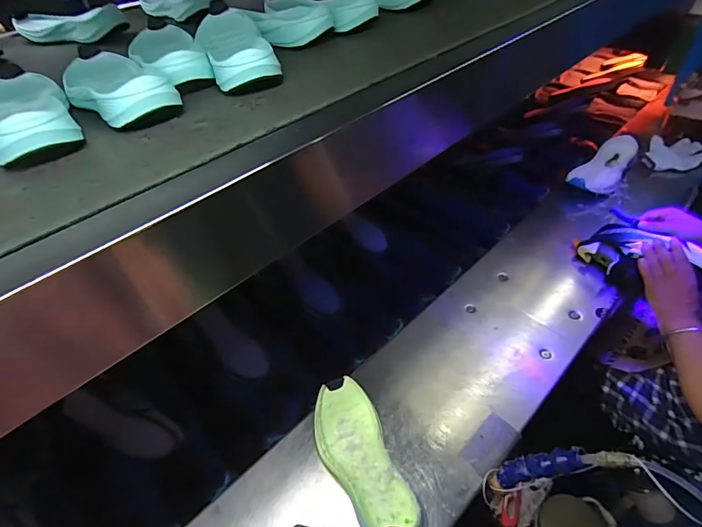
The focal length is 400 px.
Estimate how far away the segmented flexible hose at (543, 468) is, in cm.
45.4
